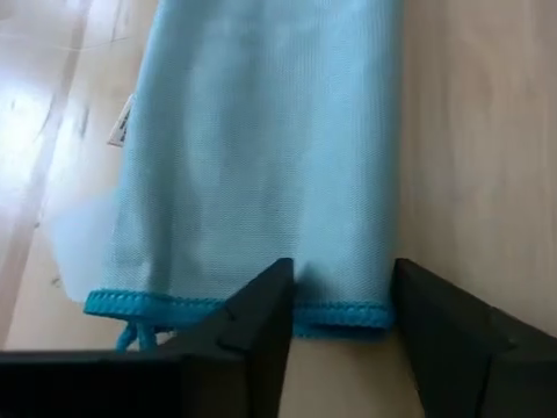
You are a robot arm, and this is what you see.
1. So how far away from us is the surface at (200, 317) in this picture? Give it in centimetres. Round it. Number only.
11
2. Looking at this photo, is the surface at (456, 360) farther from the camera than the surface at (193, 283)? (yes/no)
no
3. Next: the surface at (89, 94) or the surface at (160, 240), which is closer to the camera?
surface at (160, 240)
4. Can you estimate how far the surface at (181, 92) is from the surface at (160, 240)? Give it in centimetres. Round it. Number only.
5
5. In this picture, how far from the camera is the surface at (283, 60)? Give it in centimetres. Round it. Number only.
13
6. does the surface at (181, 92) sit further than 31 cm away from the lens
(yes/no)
no
